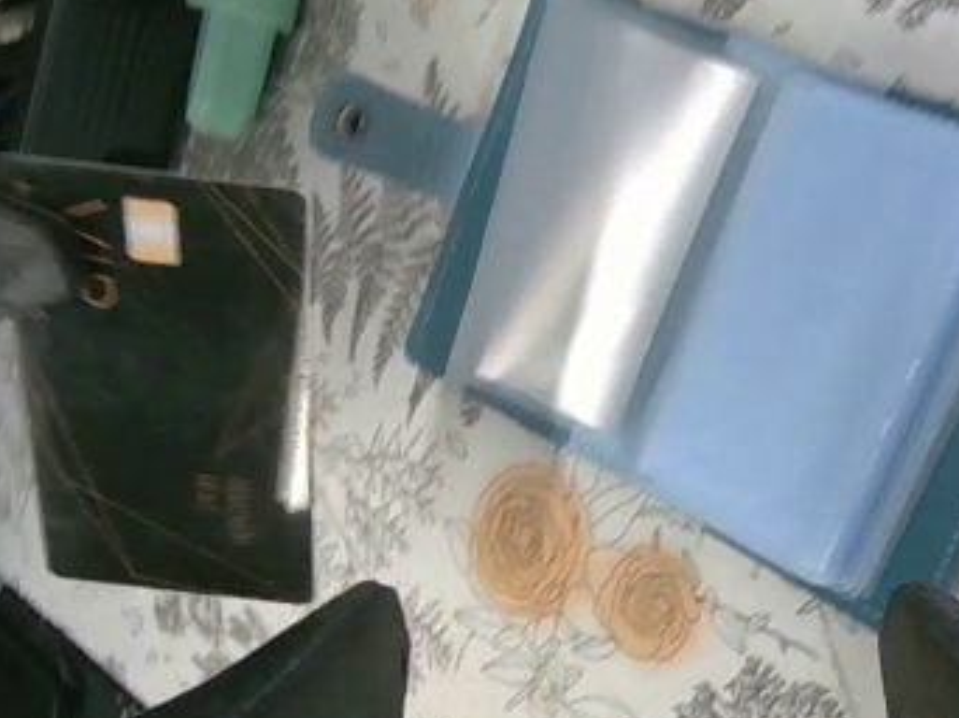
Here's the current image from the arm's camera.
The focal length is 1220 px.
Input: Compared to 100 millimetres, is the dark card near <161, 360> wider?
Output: No
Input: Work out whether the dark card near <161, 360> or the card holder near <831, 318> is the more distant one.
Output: The card holder
